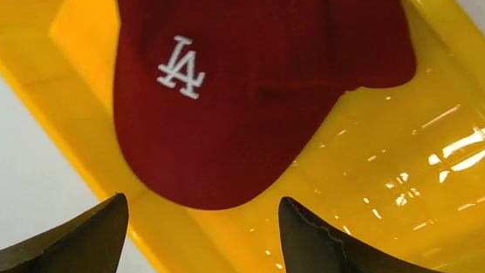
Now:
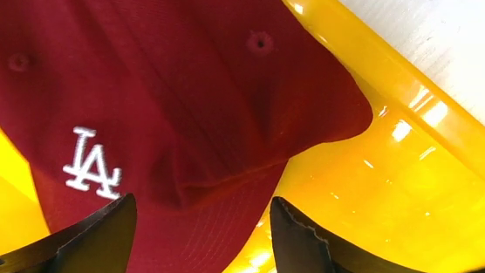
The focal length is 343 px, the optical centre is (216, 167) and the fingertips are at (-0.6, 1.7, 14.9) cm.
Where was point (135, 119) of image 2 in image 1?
[227, 35]
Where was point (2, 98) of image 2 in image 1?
out of view
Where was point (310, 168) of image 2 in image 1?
[354, 111]
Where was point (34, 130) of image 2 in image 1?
[145, 30]
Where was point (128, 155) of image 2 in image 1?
[215, 64]
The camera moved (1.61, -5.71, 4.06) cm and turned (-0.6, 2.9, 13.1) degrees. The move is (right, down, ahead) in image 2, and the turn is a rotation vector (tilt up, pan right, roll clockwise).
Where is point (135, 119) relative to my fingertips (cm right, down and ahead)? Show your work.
In image 1: (227, 35)
Lens distortion: small
Without the rotation = (227, 35) rotated by (0.6, -2.9, -13.1) degrees = (179, 34)
Shift in y = 34 - 119 = -85 px
Pixels from centre = 34 - 167 = -133 px
Depth = (focal length * move down - pixels from centre * move ahead) / shift = (343 * (-5.71) - (-133) * 4.06) / (-85) = (-1958.53 - (-539.98)) / (-85) = -1418.55 / (-85) = 16.7 cm
Right of the camera = (x - centre x) * depth / focal length = (135 - 216) * 16.7 / 343 = -3.9 cm
Down from the camera = (y - centre y) * depth / focal length = (119 - 167) * 16.7 / 343 = -2.3 cm
Offset = (right, down, depth) - fingertips = (-3.9, -2.3, 16.7) - (-0.6, 1.7, 14.9) = (-3.3, -4.0, 1.8) cm
Would the fingertips close on that exact spot? no
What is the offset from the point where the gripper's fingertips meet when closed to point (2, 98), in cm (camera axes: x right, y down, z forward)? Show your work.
In image 1: out of view, so can't triangulate
Estimated depth ≈ 15.9 cm
Right of the camera ≈ -10.1 cm
Down from the camera ≈ -3.3 cm
Offset = (right, down, depth) - fingertips = (-10.1, -3.3, 15.9) - (-0.6, 1.7, 14.9) = (-9.5, -5.0, 1.0) cm
Would the fingertips close on that exact spot? no
